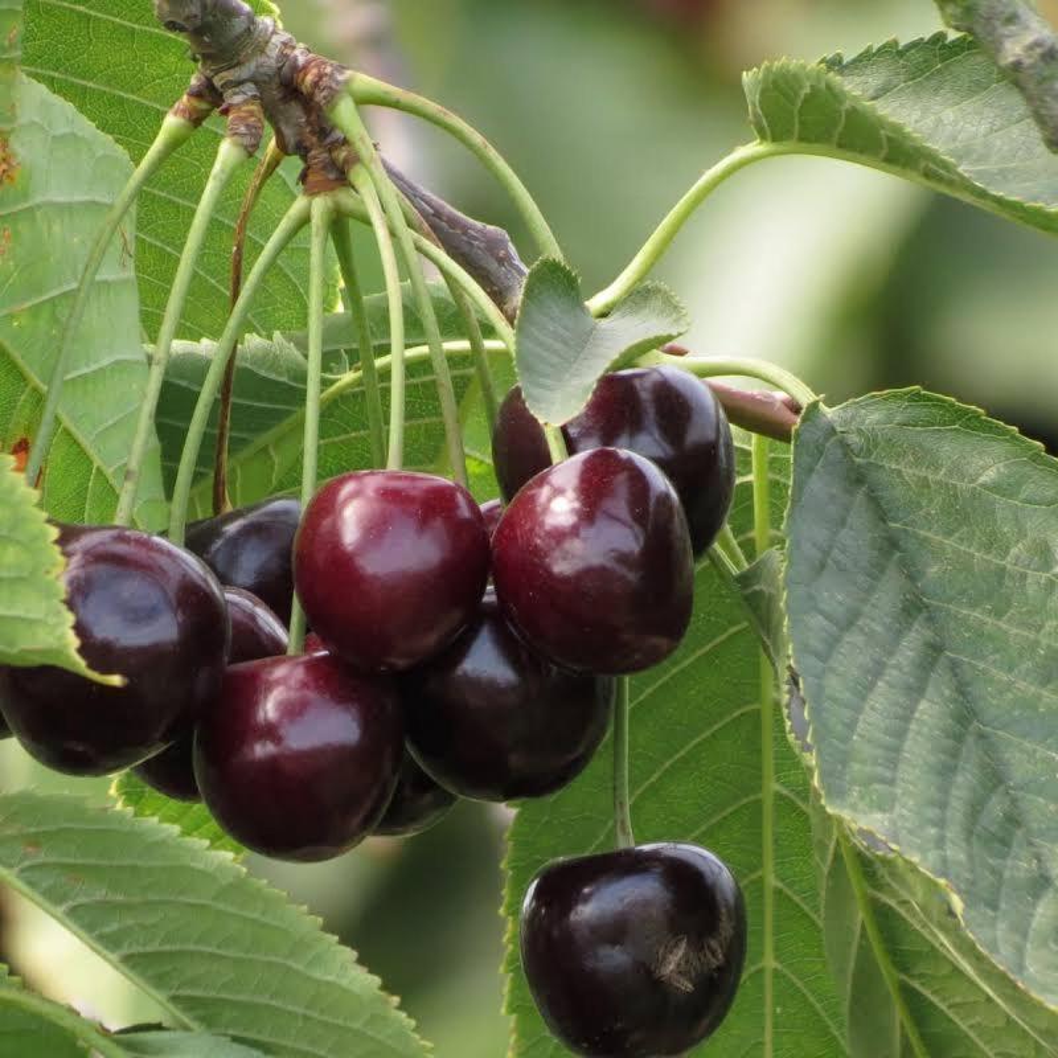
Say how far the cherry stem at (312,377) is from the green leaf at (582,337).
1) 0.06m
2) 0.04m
2

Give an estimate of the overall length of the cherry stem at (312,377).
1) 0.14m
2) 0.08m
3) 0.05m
3

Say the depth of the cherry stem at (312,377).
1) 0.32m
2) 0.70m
1

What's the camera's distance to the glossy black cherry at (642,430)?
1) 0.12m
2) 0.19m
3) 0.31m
3

